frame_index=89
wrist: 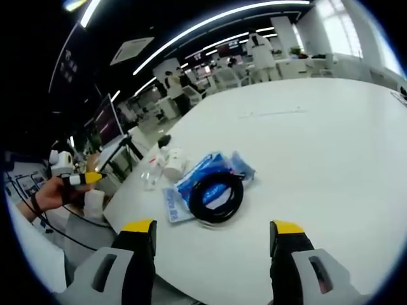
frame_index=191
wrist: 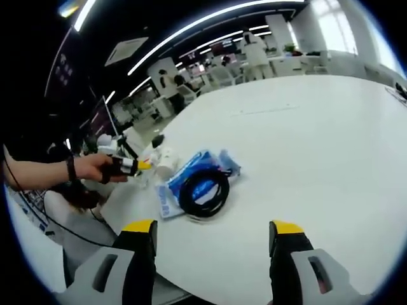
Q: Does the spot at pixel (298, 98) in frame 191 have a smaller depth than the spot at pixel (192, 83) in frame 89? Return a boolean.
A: True
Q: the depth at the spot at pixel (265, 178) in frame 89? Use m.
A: 0.26 m
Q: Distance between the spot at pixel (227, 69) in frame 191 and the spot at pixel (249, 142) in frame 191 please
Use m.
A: 2.62 m
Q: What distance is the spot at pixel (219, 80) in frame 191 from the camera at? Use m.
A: 2.58 m
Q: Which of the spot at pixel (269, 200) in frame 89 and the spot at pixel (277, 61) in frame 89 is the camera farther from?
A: The spot at pixel (277, 61) in frame 89
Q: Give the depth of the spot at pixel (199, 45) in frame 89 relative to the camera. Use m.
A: 3.65 m
